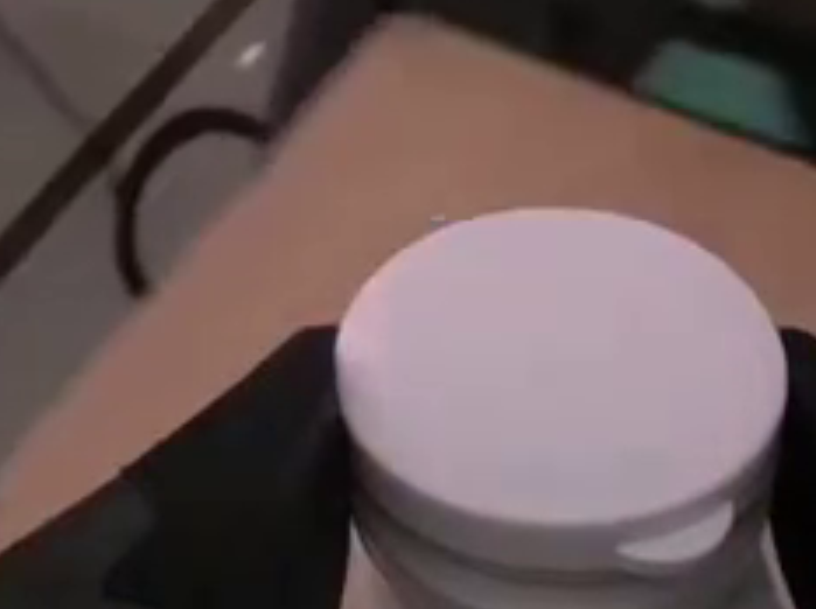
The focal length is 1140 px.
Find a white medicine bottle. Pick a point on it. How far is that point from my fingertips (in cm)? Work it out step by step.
Where the fingertips would meet: at (559, 387), depth ≈ 11.0 cm
White medicine bottle: at (558, 348), depth ≈ 9.3 cm
Ahead = object depth − fingertip depth = 9.3 − 11.0 = -1.7 cm
Right of the fingertips ≈ -0.2 cm
Down from the fingertips ≈ -0.6 cm
Total distance = √(ahead² + right² + down²) = √((-1.7)² + (-0.2)² + (-0.6)²) = 1.8 cm
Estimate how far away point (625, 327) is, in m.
0.095
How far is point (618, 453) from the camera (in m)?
0.085
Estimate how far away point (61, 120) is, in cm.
182.9
